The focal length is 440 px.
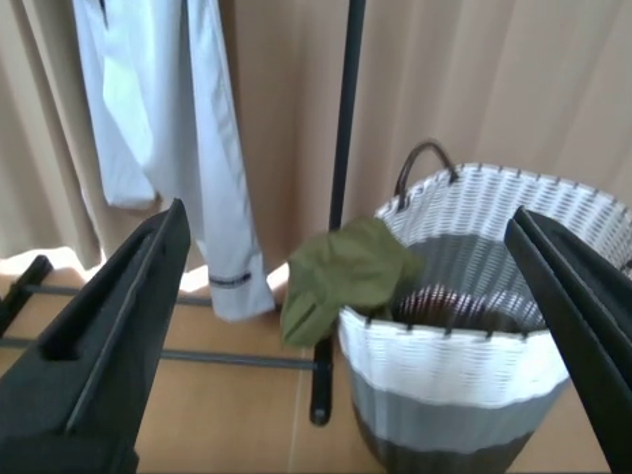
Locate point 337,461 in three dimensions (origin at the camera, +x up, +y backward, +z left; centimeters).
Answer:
(-40.9, -79.5, -4.0)

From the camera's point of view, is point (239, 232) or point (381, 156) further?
point (381, 156)

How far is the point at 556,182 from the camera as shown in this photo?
76.7 centimetres

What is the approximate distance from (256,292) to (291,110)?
365 mm

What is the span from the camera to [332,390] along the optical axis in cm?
89.6

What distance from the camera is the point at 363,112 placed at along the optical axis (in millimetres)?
885

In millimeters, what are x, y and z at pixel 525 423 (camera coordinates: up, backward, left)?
(-261, -608, -293)

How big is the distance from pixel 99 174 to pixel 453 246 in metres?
0.75

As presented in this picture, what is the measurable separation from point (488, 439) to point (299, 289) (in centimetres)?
35.9

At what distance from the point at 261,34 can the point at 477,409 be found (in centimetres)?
69.3

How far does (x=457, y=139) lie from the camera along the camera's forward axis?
0.93 m

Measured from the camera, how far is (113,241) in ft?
3.54

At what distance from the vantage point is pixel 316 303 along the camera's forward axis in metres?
0.53

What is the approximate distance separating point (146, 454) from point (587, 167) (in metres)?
1.01

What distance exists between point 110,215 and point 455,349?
2.790ft

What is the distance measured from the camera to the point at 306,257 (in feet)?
1.77

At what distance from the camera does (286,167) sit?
0.96 m

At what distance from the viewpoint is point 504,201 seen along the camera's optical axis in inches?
32.11

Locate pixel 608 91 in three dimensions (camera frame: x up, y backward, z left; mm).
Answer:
(258, -775, -519)

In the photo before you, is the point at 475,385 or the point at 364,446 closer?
the point at 475,385

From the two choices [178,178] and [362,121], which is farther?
[362,121]
